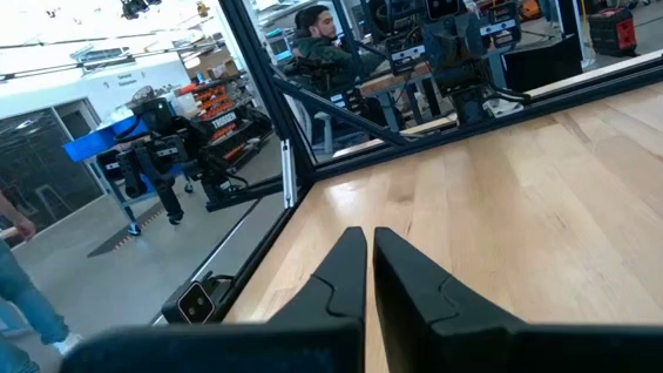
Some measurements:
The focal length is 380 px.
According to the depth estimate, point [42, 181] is 4.84 metres from the camera.
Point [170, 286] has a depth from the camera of 2.62 metres.
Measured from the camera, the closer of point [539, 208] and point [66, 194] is point [539, 208].
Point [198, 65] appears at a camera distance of 5.12 metres.
